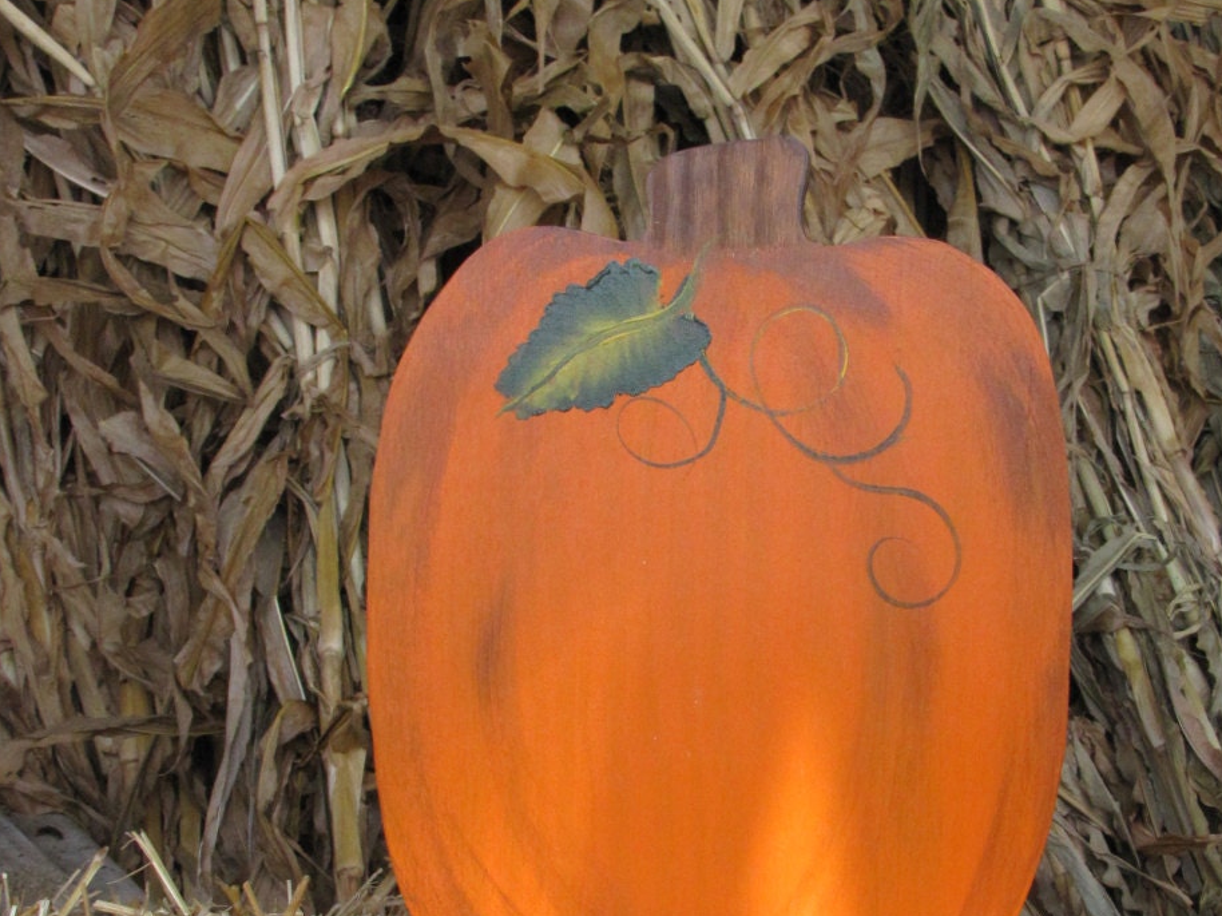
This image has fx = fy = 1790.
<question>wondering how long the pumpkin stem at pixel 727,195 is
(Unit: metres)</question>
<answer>At its longest, the pumpkin stem at pixel 727,195 measures roughly 0.100 metres.</answer>
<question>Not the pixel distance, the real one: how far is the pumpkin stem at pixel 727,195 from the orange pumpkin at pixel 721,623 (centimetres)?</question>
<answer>A straight line from the pumpkin stem at pixel 727,195 to the orange pumpkin at pixel 721,623 would be 27.5 centimetres long.</answer>
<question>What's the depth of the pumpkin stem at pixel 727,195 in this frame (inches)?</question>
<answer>From where the picture was taken, the pumpkin stem at pixel 727,195 is about 43.9 inches away.</answer>
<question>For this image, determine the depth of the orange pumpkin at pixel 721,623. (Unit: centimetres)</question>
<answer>The camera is separated from the orange pumpkin at pixel 721,623 by 104.5 centimetres.</answer>
